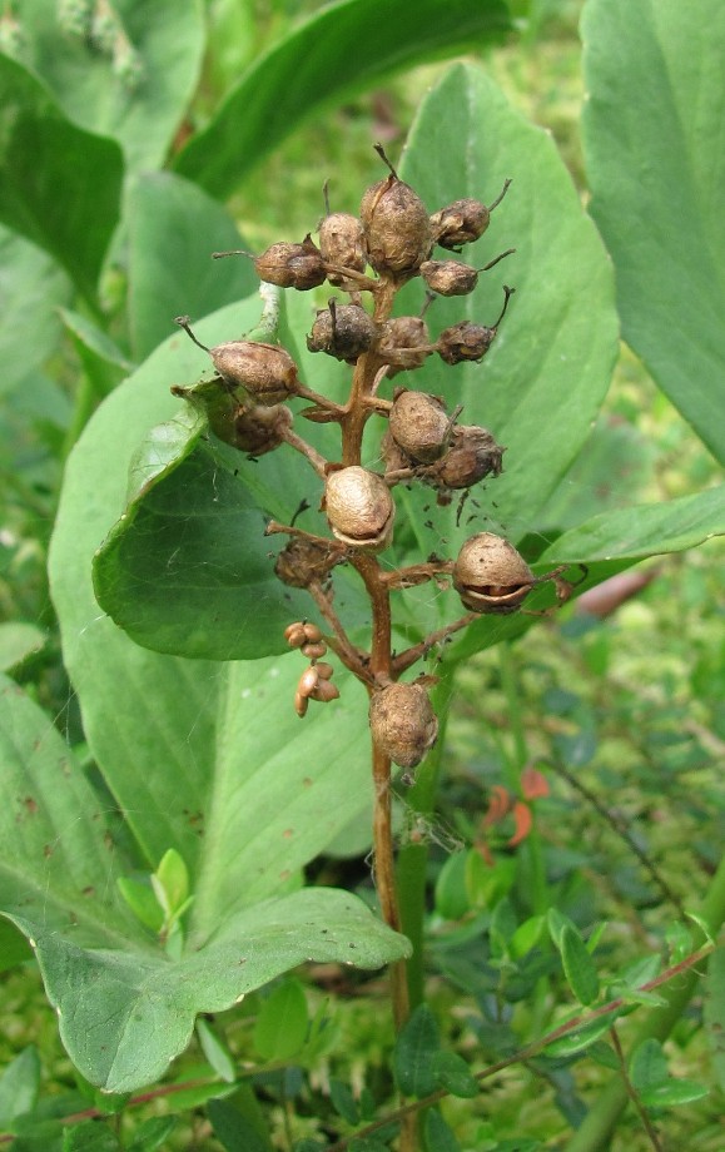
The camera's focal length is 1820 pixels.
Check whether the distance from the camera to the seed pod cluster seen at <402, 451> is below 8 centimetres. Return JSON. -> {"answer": false}
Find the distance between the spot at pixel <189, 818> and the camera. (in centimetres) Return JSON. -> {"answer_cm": 23.7}
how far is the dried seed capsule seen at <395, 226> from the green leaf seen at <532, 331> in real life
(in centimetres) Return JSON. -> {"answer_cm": 5.2}
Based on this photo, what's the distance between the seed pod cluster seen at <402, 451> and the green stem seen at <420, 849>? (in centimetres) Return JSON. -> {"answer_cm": 5.7}
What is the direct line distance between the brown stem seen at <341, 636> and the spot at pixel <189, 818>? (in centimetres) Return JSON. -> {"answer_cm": 5.4}
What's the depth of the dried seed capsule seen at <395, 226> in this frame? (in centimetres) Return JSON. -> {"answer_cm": 18.5}
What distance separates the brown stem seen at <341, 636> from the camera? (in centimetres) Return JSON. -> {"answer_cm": 19.3}
